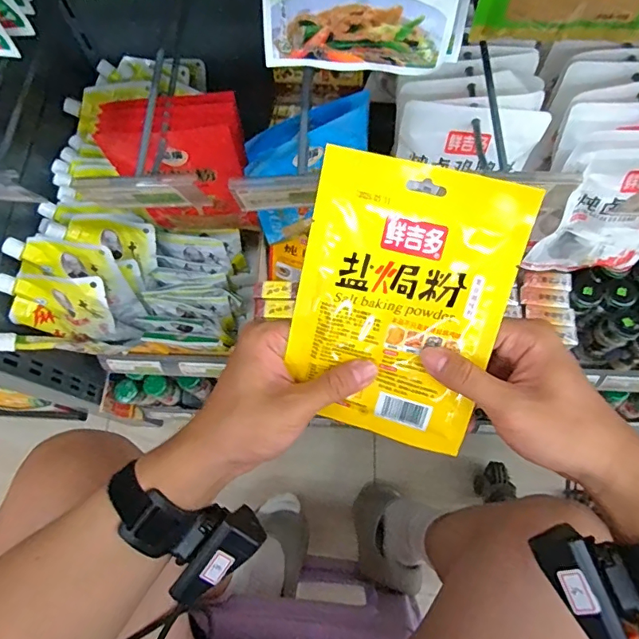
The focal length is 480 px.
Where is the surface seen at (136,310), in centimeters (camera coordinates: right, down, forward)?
(-24.1, -1.2, 63.2)

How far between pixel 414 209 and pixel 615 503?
20.3cm

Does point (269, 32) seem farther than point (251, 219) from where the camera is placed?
No

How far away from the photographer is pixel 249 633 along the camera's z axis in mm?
547

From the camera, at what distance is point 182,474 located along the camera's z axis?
1.004 ft

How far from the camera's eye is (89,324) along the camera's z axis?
57.8 cm

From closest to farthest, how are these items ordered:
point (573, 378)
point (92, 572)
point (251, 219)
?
point (573, 378) < point (92, 572) < point (251, 219)

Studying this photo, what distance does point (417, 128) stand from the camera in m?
0.430

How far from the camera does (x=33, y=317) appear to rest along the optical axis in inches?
22.84

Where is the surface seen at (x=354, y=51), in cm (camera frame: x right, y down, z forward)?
(2.1, -16.5, 29.5)

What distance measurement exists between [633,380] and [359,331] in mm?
576

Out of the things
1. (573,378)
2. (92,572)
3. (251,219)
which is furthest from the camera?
(251,219)

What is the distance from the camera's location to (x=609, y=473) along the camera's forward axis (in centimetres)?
26.7

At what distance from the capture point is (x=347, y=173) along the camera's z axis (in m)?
0.287

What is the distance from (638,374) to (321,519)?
666 mm

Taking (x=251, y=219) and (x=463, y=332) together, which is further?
(x=251, y=219)

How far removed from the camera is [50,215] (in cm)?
62.6

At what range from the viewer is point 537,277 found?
60.7cm

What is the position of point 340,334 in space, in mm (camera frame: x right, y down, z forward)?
(14, 10, 314)

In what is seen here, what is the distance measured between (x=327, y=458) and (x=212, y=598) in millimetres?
472

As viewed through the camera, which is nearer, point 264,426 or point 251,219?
point 264,426

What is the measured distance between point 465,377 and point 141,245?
0.457 meters

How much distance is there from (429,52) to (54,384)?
0.653 metres
